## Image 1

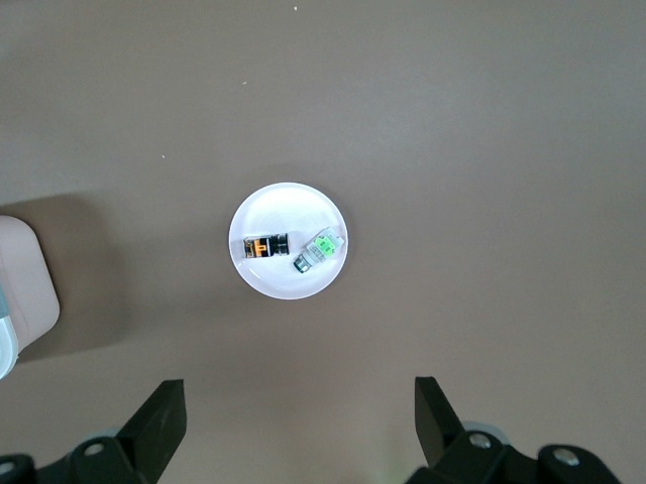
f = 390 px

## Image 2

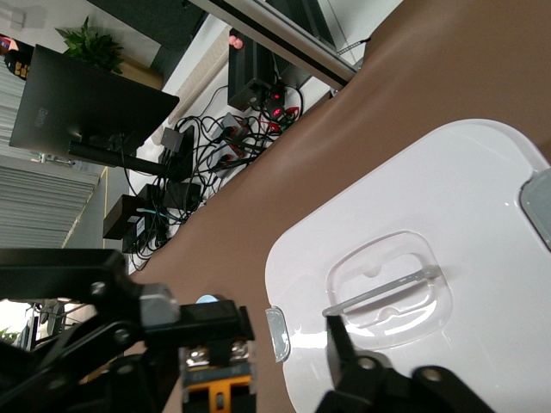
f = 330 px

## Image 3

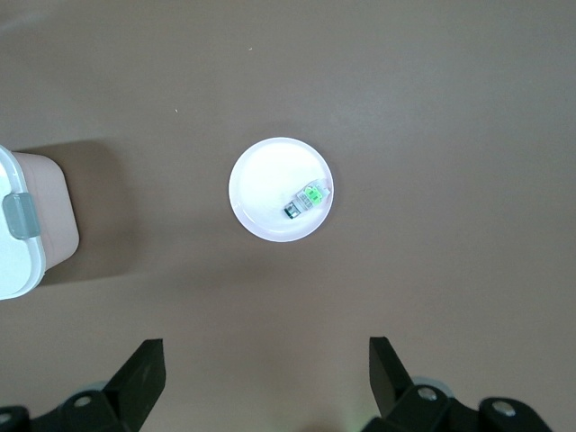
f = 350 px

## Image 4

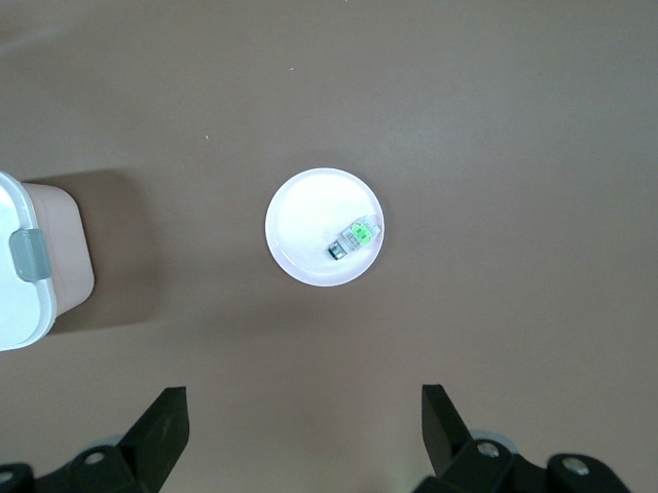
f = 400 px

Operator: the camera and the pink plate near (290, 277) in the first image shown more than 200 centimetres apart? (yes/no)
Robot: no
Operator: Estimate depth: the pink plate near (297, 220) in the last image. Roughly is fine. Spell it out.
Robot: sixty-two centimetres
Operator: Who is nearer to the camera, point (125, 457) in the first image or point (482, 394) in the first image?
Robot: point (125, 457) in the first image
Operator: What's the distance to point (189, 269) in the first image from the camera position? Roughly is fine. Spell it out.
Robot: sixty-three centimetres
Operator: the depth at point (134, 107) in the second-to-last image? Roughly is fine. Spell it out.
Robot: sixty-one centimetres
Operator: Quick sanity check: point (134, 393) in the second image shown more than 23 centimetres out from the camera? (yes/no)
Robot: no
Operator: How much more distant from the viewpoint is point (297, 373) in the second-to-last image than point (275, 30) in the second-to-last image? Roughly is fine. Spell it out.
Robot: eleven centimetres
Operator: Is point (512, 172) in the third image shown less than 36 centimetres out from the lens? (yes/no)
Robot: no
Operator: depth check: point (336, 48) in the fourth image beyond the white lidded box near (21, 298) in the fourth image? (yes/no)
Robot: yes
